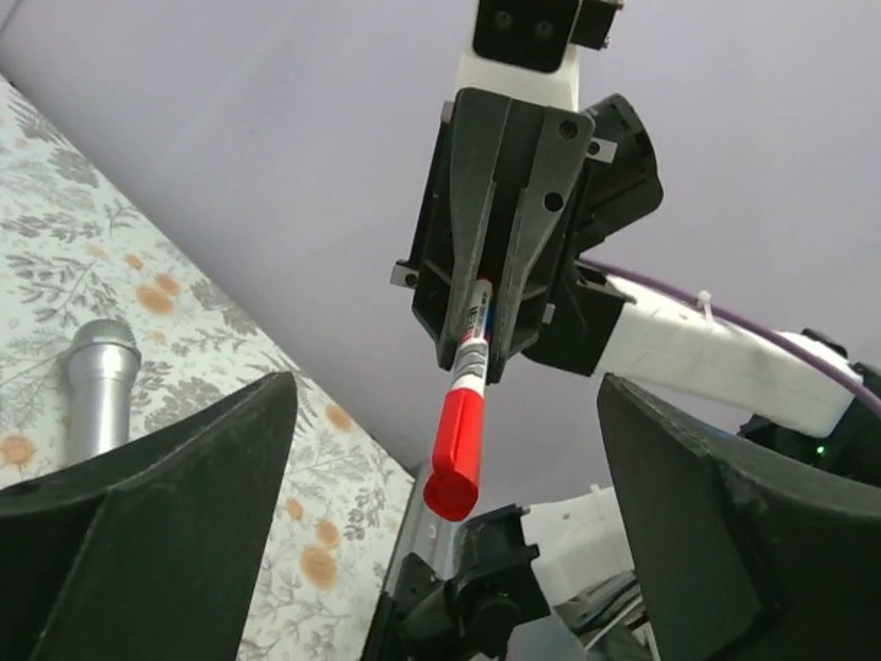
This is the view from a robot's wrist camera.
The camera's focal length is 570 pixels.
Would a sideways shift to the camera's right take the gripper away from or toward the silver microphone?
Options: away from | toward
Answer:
away from
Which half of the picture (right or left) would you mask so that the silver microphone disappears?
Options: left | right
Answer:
left
